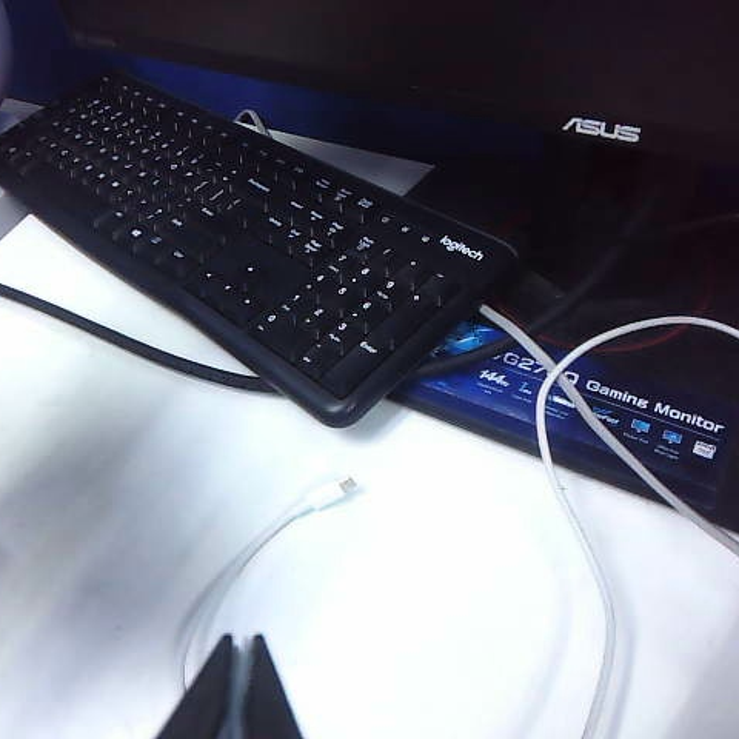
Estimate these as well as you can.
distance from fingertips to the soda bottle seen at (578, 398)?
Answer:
not in this picture
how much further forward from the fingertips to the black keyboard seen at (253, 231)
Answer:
~0.37 m
